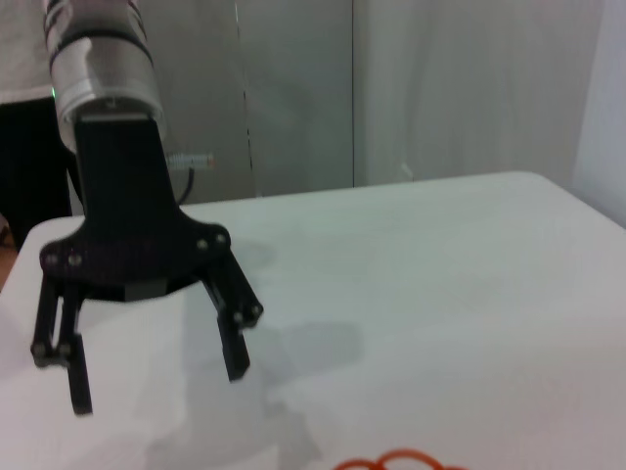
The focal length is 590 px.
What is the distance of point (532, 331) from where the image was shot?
1.527 ft

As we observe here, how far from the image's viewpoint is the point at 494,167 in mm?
1033

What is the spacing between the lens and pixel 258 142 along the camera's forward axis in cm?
187.3

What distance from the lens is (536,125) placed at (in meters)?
0.910

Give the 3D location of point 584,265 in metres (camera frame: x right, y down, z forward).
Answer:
(0.245, 0.027, 0.553)

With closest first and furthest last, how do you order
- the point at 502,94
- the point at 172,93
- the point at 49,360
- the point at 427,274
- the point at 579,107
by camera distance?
the point at 49,360 < the point at 427,274 < the point at 579,107 < the point at 502,94 < the point at 172,93

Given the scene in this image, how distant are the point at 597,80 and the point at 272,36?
1187mm

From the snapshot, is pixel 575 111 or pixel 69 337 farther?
pixel 575 111

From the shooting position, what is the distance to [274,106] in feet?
5.953

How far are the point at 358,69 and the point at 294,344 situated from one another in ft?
4.565

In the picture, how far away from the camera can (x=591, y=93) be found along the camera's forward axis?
27.30 inches

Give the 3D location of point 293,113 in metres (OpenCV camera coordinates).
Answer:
(-0.079, -0.381, 1.827)

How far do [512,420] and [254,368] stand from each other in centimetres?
17.7

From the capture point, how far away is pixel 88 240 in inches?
10.20

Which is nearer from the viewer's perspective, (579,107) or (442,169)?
(579,107)

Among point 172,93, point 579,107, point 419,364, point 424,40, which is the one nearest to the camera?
point 419,364

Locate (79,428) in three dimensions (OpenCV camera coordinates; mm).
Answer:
(-151, 121, 376)

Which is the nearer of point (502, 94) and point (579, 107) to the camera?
point (579, 107)

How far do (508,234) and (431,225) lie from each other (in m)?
0.077

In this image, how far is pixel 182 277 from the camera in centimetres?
26.3

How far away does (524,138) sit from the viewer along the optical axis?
943 millimetres

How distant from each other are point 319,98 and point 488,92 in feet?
2.782

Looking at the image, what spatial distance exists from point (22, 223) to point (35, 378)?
0.848 metres
